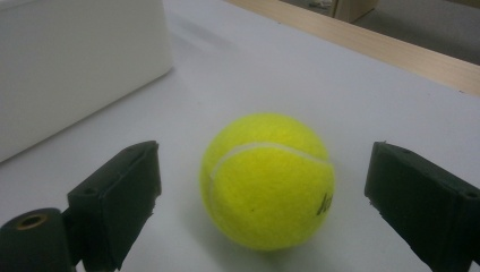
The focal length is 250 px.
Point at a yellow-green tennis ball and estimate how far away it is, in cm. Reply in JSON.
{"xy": [266, 187], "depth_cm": 9.8}
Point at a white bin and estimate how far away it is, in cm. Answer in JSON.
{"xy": [74, 62], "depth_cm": 17.2}
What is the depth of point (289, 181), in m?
0.10
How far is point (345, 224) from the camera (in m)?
0.14
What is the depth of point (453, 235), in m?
0.06
